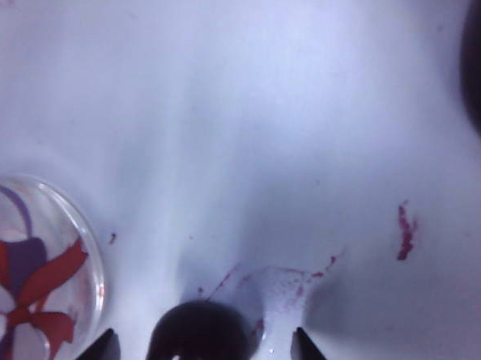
Operator: Euclidean distance, fingertips → the cherry at (197, 349), in mm? Digits only.
Robot: 9
